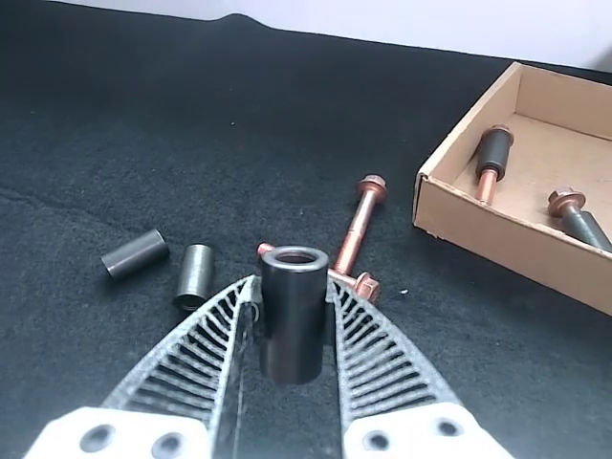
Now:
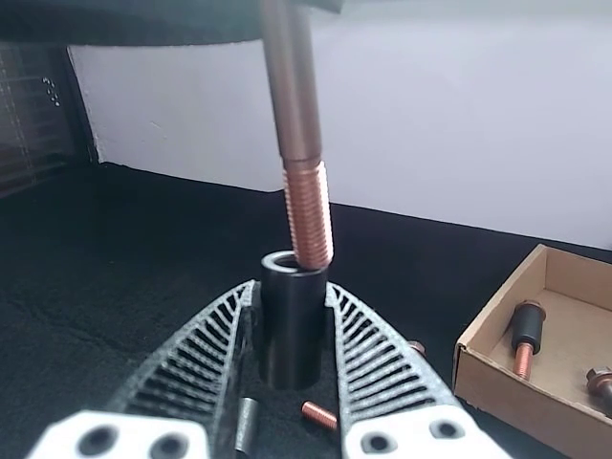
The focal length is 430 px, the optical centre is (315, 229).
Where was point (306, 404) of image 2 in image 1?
[262, 246]
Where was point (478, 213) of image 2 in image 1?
[450, 33]
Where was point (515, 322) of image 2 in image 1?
[482, 149]
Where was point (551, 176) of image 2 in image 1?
out of view
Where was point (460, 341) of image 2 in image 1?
[422, 171]
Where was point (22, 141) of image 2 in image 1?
out of view
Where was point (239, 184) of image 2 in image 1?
[173, 12]
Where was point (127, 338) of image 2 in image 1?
[62, 193]
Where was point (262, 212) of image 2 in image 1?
[203, 45]
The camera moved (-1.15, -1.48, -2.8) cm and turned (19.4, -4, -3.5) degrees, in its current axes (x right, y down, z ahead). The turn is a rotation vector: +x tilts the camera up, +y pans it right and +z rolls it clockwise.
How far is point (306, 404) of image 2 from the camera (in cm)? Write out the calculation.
Match in image 1: (262, 246)
Lens distortion: small
Corrected for the turn = (262, 246) rotated by (-19.4, 4, 3.5) degrees = (284, 396)
Disparity in x = 284 - 306 = -22 px
Pixels from centre = 284 - 315 = -31 px
Depth = (focal length * move right - pixels from centre * move ahead) / disparity = (430 * (-1.15) - (-31) * (-2.8)) / (-22) = (-494.5 - 86.8) / (-22) = -581.3 / (-22) = 26.4 cm
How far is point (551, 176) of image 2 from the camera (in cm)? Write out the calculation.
Match in image 1: out of view, so can't triangulate
Estimated depth ≈ 42.2 cm
